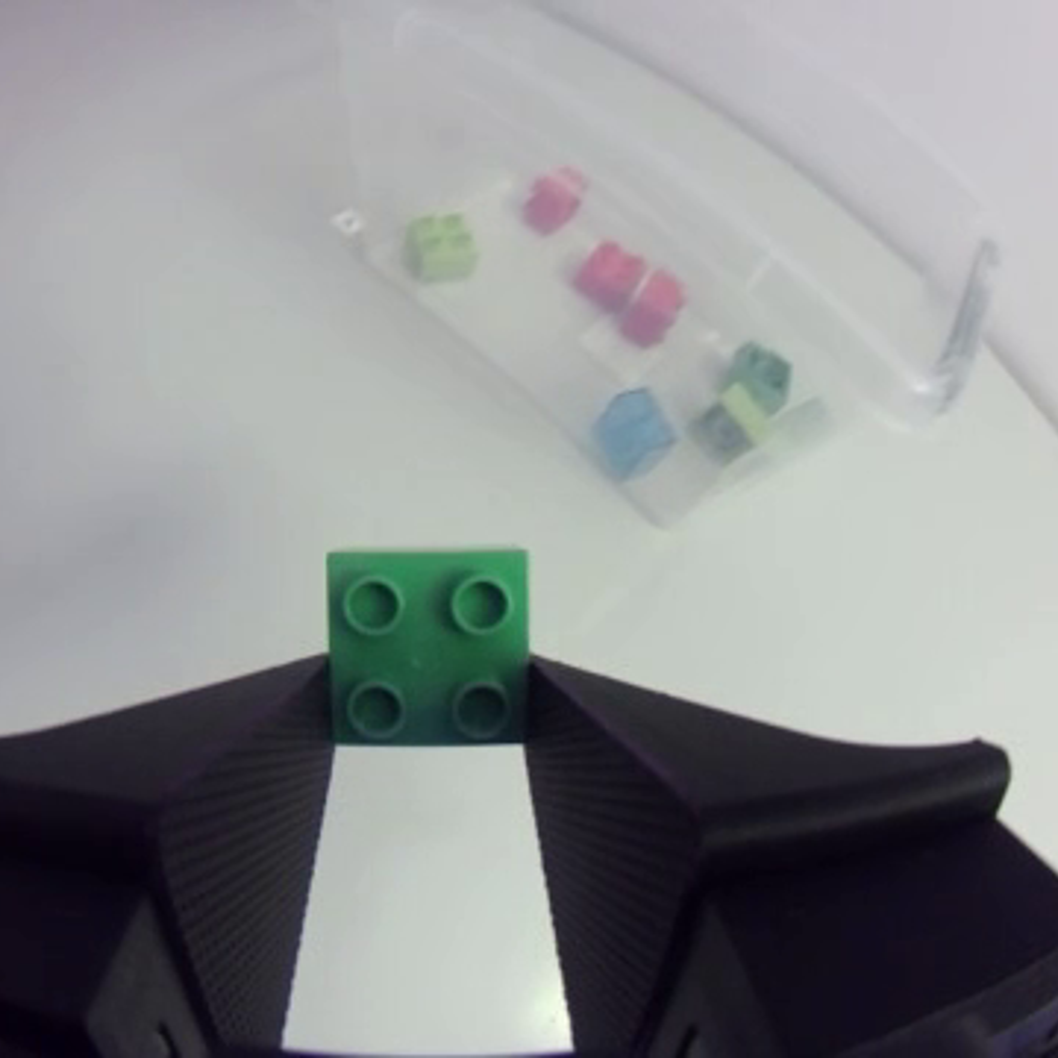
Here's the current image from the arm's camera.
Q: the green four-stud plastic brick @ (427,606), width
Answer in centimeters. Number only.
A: 2.9
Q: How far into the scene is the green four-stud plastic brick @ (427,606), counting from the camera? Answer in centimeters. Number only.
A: 9.6
